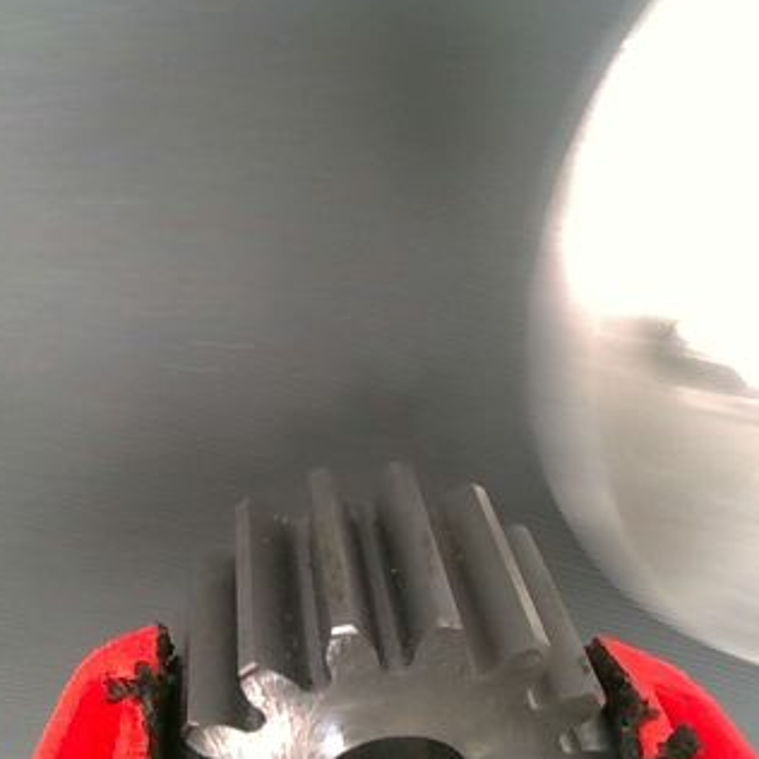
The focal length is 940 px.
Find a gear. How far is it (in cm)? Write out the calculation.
Pixel: (395, 700)
Opposite edges: (187, 687), (602, 701)
Apparent size = √((602 − 187)² + (701 − 687)²) = 415 px
Real size ≈ 3.6 cm
Depth = focal length × real size ÷ apparent size = 940 × 3.6 ÷ 415 = 8.2 cm
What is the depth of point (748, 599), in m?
0.156
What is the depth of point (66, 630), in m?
0.152
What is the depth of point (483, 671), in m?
0.079
